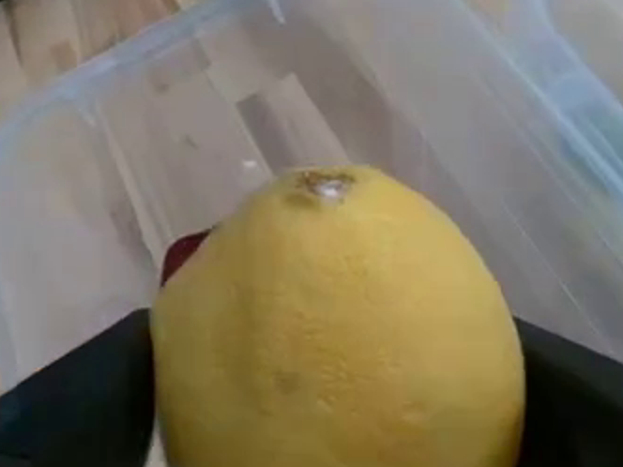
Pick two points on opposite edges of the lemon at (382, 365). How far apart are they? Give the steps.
True span ≈ 5.2 cm
Endpoints: (154, 365), (524, 365)
Span in the image = 524 - 154 = 370 px
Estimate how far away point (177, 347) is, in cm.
8.7
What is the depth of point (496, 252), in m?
0.315
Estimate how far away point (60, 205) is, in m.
0.402
